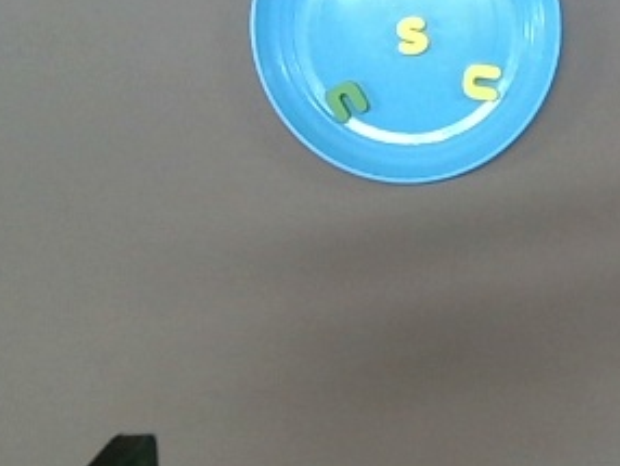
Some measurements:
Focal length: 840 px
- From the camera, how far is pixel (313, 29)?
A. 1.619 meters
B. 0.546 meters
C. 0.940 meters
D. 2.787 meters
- B
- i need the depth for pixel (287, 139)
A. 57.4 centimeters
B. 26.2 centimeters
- A
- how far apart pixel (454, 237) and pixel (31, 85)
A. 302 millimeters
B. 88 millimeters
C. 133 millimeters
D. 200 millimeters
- A
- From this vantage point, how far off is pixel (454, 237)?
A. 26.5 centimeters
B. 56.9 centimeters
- B
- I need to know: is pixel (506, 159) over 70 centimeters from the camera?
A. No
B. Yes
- A
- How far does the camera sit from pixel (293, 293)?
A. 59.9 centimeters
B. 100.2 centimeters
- A
